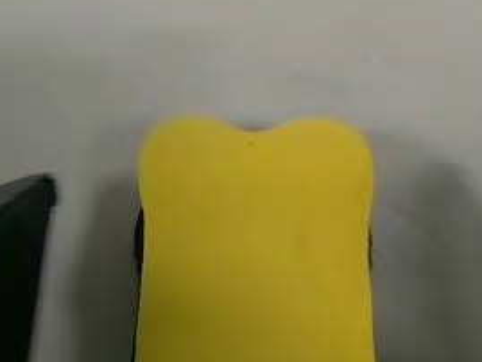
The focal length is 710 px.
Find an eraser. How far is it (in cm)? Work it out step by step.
Pixel: (255, 334)
Opposite edges: (135, 341), (373, 341)
Apparent size = 373 - 135 = 238 px
True size: about 3.0 cm
Depth = focal length * true size / apparent size = 710 * 3.0 / 238 = 8.9 cm
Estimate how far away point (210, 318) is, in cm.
8.8
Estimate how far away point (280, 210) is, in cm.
9.5
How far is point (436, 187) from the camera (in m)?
0.11
